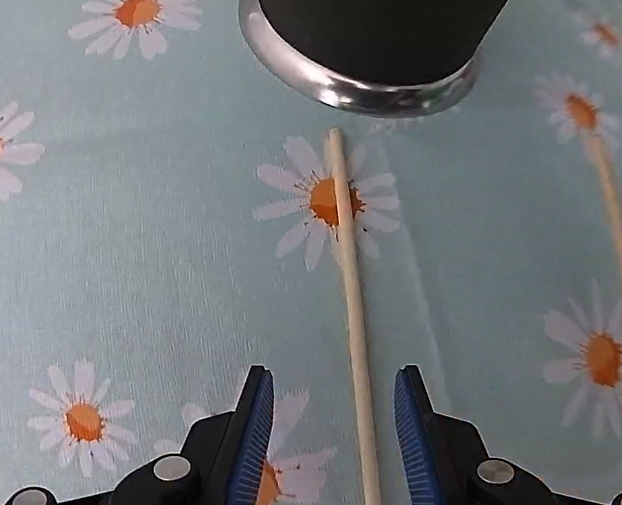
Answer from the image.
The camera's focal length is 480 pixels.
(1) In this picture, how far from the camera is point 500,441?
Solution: 15.7 cm
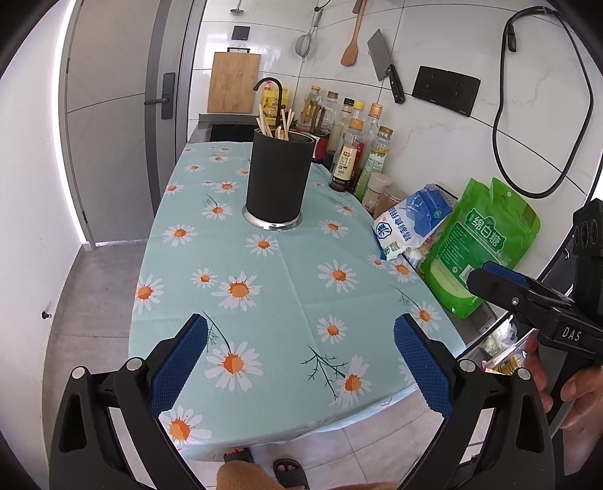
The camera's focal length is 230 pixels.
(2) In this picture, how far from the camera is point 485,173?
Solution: 30.4 cm
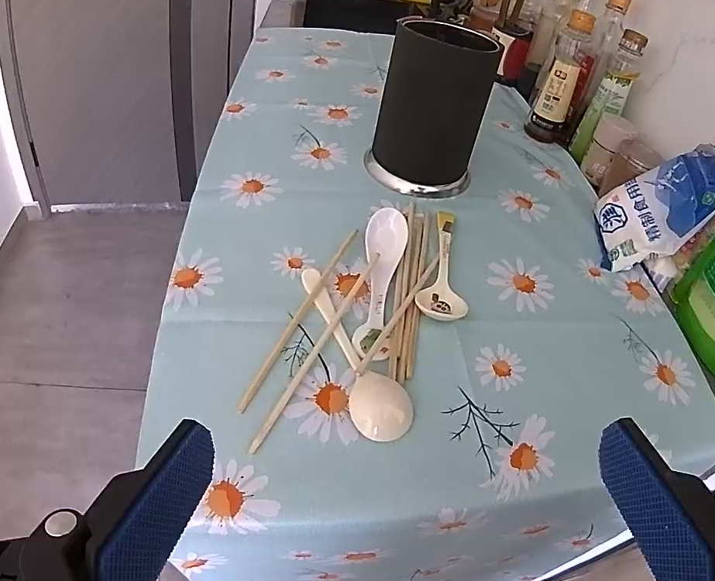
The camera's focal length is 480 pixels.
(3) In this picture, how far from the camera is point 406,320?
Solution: 36.9 cm
